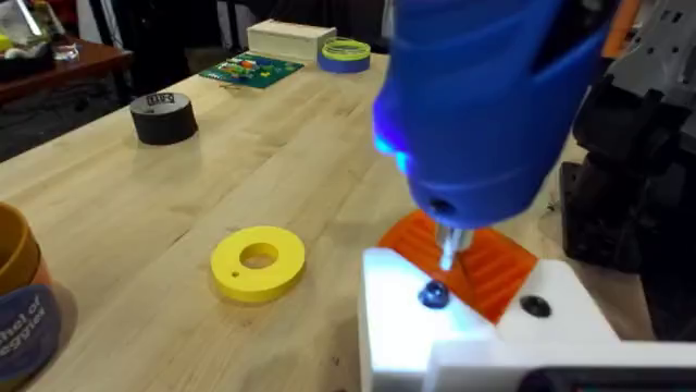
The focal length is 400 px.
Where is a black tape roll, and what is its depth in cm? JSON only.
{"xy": [164, 117], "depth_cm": 57.1}
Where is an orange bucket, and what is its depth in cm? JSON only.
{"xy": [16, 299], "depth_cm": 26.1}
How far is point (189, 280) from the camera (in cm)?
37.8
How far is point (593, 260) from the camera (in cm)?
40.9
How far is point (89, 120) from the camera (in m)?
2.721
